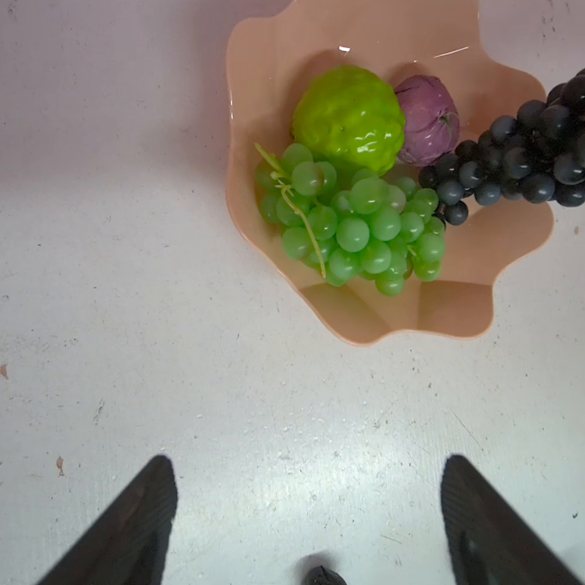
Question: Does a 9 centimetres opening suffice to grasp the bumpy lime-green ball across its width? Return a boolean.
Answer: True

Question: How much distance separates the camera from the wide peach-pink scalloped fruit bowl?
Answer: 30.0 centimetres.

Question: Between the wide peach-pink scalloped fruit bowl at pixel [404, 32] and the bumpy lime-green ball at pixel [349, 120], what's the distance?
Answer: 11.4 centimetres.

